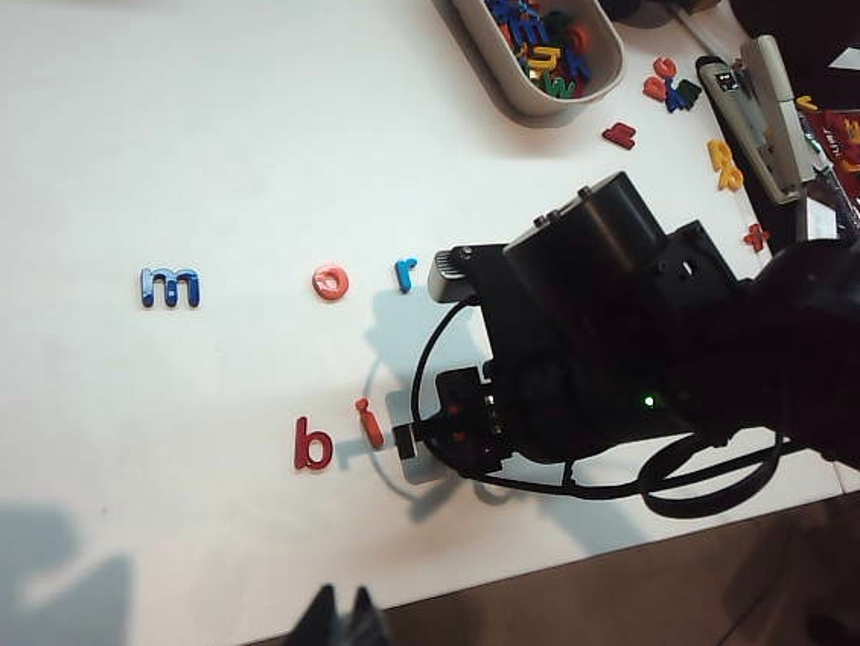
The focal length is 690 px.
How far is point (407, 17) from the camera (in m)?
0.592
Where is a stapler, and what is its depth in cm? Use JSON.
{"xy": [751, 90], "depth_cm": 69.6}
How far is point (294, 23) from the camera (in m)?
0.545
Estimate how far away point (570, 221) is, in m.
0.270
